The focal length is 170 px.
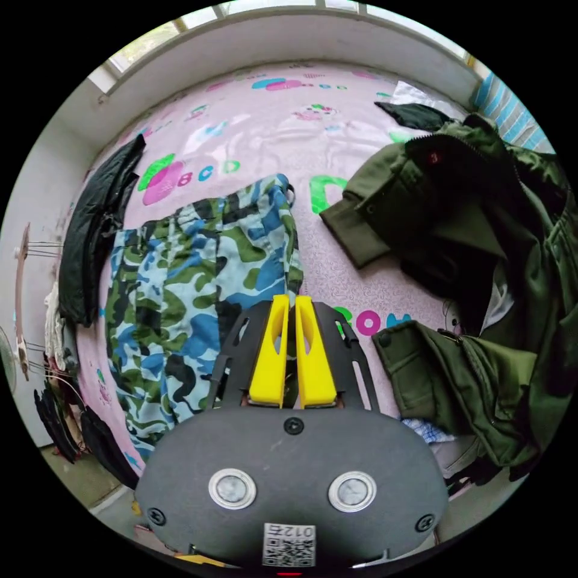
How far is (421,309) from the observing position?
0.22 meters

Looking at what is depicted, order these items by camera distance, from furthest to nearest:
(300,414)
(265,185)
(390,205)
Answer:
1. (265,185)
2. (390,205)
3. (300,414)

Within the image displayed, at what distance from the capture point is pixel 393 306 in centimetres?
22.8

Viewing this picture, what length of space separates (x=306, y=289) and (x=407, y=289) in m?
0.16

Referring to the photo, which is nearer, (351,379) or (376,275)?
(351,379)

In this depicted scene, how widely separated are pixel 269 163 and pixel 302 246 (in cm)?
19.5

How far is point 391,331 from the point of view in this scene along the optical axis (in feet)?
0.70

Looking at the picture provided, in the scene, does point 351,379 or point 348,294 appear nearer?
point 351,379

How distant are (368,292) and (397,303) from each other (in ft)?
0.17

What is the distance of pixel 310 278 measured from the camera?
0.24 meters

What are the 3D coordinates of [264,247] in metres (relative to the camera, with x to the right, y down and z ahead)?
(-0.038, -0.070, 0.241)

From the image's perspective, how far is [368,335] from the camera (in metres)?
0.23

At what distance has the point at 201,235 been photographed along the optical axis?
250mm

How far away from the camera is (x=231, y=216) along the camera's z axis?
25.2cm

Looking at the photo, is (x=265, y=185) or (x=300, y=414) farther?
(x=265, y=185)

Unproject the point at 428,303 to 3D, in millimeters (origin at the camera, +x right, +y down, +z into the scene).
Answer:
(227, 13, 221)

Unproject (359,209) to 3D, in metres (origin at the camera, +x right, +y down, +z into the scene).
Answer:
(0.091, -0.112, 0.194)

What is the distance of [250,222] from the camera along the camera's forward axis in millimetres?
244

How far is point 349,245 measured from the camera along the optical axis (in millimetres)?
223

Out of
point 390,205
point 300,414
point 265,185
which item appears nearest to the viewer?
point 300,414

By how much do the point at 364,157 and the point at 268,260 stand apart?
11.63 inches

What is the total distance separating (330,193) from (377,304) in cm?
19.9

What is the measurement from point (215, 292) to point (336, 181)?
0.28 m
